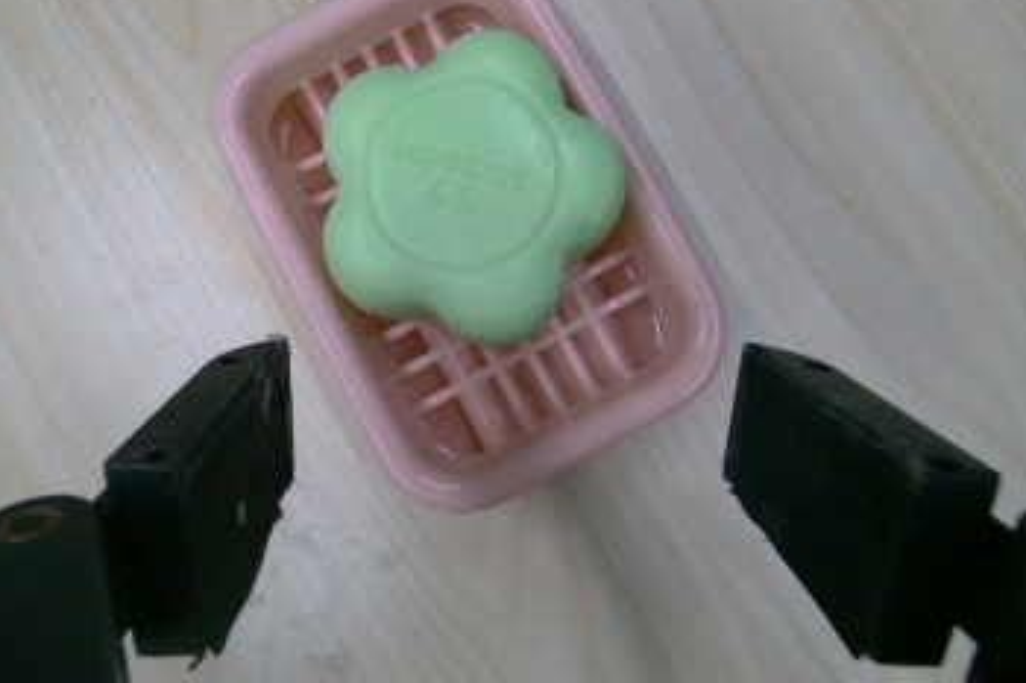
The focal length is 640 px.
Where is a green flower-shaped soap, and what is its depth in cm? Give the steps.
Pixel: (473, 186)
Edge pixels: (474, 33), (474, 341)
Apparent size = 341 − 33 = 308 px
Physical size ≈ 6.2 cm
Depth = focal length × physical size ÷ apparent size = 640 × 6.2 ÷ 308 = 12.9 cm
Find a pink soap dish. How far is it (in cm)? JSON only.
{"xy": [646, 362], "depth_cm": 15.2}
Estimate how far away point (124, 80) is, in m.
0.18
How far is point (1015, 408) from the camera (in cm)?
16.5
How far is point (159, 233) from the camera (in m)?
0.18
